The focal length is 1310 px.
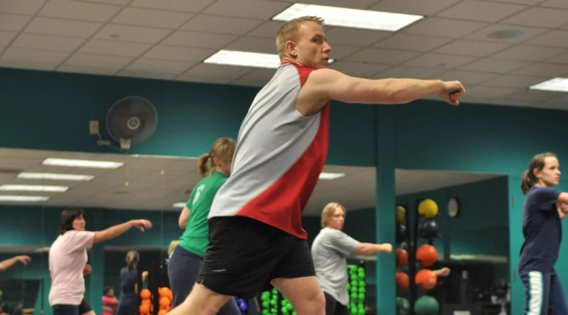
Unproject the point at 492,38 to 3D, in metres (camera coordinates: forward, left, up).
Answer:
(11.68, -1.86, 1.07)

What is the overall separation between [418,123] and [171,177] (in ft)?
10.1

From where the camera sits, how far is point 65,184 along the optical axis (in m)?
14.0

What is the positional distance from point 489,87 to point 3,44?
556cm

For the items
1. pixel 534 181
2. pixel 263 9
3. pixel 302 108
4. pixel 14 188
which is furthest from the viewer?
pixel 14 188

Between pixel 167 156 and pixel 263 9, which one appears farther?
pixel 167 156

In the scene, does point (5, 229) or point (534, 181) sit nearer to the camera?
point (534, 181)

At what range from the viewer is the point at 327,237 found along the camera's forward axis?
34.4 feet

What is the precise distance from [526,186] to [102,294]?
6.33m

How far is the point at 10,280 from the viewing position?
13.3 meters

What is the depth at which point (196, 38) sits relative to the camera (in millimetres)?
11536

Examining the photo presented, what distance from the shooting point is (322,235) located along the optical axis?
10.6 metres

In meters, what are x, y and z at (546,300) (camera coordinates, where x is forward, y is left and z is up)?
(7.72, -1.55, -0.84)

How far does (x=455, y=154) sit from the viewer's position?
15612 millimetres

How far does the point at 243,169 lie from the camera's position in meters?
4.26

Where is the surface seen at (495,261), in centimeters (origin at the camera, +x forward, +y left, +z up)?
(1680, -272, -133)

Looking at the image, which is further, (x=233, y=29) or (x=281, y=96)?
(x=233, y=29)

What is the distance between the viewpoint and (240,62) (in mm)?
12856

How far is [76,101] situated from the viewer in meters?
13.3

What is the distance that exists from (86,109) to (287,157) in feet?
30.9

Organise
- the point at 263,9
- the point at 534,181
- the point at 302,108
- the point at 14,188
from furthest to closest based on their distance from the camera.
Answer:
the point at 14,188 → the point at 263,9 → the point at 534,181 → the point at 302,108

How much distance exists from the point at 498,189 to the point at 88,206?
5.23 metres

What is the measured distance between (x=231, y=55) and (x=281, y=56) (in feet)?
26.4
